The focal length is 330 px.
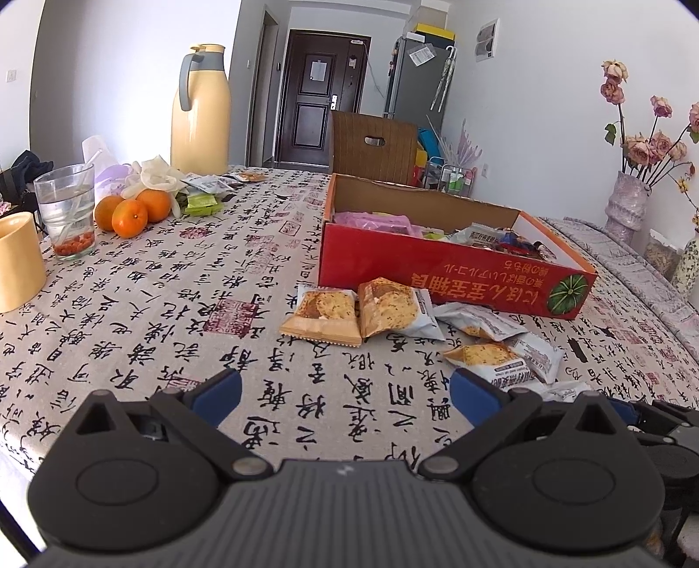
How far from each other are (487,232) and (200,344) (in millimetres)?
335

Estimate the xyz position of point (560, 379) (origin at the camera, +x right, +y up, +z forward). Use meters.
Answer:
(0.200, -0.082, 0.250)

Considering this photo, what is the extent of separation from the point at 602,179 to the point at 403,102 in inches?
94.07

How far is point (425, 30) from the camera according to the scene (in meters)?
2.46

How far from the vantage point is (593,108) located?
0.89 metres

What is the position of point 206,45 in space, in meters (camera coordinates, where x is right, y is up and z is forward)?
(-0.301, 0.529, 0.506)

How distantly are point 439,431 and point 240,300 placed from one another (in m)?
0.20

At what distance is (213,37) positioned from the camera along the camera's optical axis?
78.30 inches

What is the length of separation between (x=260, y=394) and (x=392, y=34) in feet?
16.97

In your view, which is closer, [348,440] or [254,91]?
[348,440]

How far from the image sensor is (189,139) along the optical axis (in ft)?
1.94

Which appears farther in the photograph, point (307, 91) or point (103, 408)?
point (307, 91)

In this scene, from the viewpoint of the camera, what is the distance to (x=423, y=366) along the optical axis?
0.816 feet

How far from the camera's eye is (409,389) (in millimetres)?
226

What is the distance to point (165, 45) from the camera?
194.6 centimetres

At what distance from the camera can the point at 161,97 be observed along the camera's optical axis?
221.0cm

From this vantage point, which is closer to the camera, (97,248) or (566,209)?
(97,248)

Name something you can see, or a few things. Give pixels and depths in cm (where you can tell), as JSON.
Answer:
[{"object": "yellow thermos", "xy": [201, 109], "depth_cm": 56.6}, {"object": "glass", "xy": [65, 209]}, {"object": "red box", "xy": [437, 271], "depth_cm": 30.7}, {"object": "yellow cup", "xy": [17, 261]}, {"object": "wooden chair", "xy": [374, 146], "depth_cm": 127.5}]
